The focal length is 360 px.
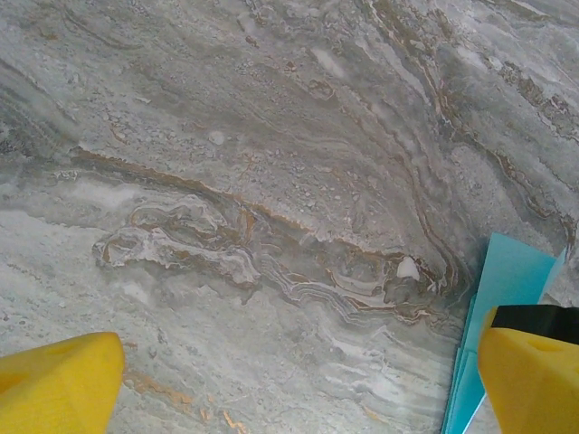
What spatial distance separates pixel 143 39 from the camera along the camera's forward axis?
0.242 metres

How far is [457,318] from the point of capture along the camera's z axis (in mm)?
295

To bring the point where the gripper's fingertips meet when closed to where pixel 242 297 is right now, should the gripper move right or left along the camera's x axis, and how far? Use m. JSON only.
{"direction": "left", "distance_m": 0.036}

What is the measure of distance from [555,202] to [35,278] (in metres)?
0.440

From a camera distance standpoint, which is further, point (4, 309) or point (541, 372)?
point (4, 309)

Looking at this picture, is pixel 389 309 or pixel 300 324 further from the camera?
pixel 389 309

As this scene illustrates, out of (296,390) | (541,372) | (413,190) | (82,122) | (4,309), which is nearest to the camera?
(541,372)

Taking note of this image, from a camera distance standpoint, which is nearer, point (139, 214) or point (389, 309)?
point (139, 214)

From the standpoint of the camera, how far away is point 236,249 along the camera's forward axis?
243 mm

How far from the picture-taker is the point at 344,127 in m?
0.284

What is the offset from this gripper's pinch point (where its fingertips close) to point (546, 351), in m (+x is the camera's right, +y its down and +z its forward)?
(0.053, -0.006, -0.018)

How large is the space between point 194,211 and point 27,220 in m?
0.095

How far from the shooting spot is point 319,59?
0.937 feet

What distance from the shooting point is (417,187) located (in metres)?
0.300

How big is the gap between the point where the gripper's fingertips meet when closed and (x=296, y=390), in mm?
172

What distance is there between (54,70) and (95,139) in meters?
0.050

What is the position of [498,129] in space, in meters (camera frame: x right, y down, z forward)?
(0.197, -0.085, 0.340)

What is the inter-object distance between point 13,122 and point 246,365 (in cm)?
20.9

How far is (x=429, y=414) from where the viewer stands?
274mm

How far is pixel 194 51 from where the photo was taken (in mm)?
253

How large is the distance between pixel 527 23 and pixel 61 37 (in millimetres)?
437

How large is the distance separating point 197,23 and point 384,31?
16.2cm

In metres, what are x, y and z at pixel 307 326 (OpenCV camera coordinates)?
(0.009, 0.078, 0.252)

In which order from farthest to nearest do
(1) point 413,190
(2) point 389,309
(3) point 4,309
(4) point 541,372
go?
1. (1) point 413,190
2. (2) point 389,309
3. (3) point 4,309
4. (4) point 541,372

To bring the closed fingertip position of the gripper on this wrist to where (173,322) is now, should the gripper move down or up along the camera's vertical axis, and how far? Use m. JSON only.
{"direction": "down", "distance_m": 0.031}

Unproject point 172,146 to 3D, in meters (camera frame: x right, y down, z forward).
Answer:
(-0.082, -0.048, 0.239)

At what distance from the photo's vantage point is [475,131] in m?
0.330
